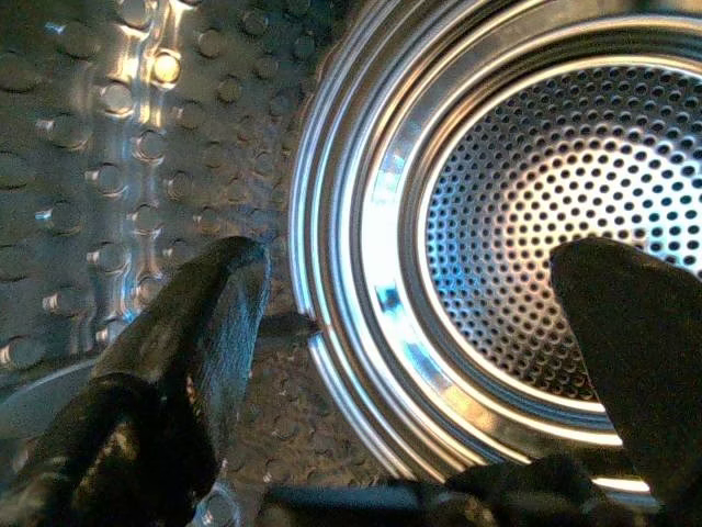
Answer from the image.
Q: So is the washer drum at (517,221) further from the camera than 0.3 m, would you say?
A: Yes
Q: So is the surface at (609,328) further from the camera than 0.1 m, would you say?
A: No
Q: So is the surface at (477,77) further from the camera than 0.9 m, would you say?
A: No
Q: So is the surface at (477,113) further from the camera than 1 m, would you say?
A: No
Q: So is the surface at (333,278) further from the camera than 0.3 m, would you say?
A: Yes
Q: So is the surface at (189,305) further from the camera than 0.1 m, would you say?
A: No
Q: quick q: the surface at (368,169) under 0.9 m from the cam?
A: Yes
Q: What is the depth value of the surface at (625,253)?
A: 0.079 m
